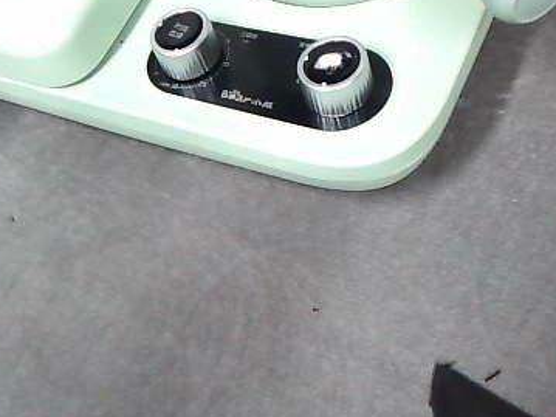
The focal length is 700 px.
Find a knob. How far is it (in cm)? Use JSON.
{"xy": [186, 41], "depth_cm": 35.7}
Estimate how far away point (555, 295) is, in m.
0.318
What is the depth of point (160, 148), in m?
0.426
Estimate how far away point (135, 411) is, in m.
0.350
